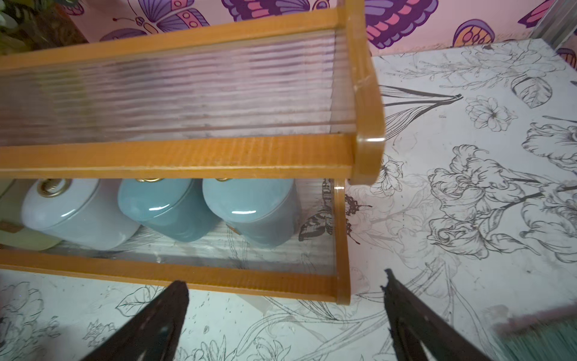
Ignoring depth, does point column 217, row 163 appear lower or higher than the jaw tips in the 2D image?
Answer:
higher
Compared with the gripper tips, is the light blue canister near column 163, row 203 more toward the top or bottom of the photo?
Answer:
top
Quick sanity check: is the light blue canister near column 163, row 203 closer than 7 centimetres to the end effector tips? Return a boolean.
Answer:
false
